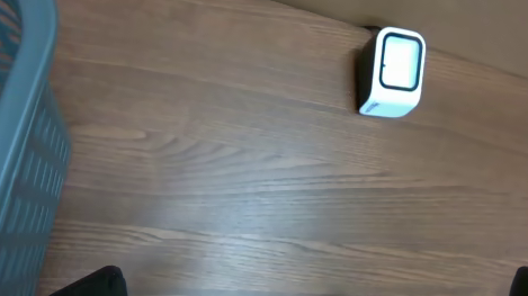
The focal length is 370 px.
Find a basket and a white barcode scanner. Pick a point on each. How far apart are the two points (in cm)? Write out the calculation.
Basket: at (8, 129), depth ~ 20.1 cm
White barcode scanner: at (391, 61), depth ~ 55.4 cm
Offset in the image plane ~ 31.8 cm
Depth offset = 55.4 - 20.1 = 35.3 cm
Distance = sqrt(offset in the image plane**2 + depth offset**2) = sqrt(31.8**2 + 35.3**2) = 47.5 cm
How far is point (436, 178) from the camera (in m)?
0.641
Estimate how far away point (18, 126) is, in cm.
20.3
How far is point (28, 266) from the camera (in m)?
0.338
